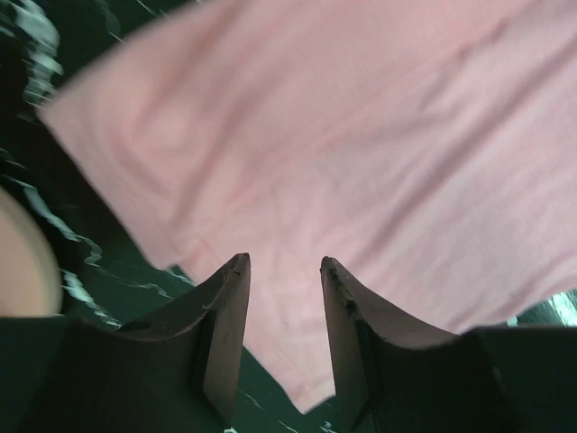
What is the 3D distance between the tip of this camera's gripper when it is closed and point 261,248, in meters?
0.110

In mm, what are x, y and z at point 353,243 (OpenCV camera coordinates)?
(45, 17, 250)

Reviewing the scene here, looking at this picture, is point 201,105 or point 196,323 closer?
point 196,323

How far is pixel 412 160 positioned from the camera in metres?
0.224

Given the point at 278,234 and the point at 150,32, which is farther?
the point at 278,234

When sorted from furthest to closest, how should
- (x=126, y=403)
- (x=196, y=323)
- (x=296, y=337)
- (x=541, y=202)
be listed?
(x=296, y=337) > (x=541, y=202) > (x=196, y=323) > (x=126, y=403)

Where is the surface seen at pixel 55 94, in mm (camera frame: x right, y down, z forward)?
(-154, -82, 228)

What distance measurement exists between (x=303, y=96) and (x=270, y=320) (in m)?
0.171

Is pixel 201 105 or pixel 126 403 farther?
pixel 201 105

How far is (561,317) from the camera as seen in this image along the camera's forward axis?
25.9cm

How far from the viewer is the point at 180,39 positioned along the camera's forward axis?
207 mm

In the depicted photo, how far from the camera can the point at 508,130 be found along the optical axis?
0.697 ft

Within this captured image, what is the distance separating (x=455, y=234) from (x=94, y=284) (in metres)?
0.279

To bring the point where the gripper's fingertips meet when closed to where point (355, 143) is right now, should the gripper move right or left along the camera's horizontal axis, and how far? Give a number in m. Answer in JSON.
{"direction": "right", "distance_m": 0.044}

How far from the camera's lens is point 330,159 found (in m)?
0.229

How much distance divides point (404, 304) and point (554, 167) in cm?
13.4

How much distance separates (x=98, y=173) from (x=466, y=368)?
0.263 m

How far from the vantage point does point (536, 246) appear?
239 mm

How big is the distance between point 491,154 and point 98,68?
9.93 inches

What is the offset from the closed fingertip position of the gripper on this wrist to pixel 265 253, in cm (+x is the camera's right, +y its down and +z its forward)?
(-1.6, 0.6, 11.0)

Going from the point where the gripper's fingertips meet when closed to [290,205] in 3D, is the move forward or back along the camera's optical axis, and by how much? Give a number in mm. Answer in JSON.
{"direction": "forward", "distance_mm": 94}

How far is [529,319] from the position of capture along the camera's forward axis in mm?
262

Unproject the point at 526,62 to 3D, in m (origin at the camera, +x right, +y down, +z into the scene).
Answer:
(0.135, -0.089, 0.198)

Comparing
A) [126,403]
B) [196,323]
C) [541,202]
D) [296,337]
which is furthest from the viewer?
[296,337]

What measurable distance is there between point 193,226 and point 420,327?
0.205 meters

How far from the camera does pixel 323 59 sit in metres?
0.206

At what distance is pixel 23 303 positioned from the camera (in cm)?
25.8
